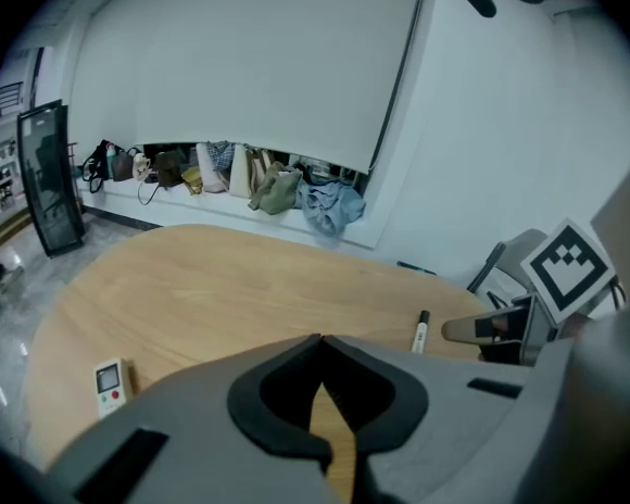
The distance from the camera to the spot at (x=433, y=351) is 207 millimeters.
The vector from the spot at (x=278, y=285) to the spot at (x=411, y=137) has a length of 776 millimeters.
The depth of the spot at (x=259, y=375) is 58 millimeters.
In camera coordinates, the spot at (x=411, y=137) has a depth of 559 millimeters.
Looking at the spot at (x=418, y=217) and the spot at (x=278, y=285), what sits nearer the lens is the spot at (x=278, y=285).
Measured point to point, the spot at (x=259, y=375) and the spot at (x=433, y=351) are 286 millimeters apart.
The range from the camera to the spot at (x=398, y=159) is 616 millimeters.
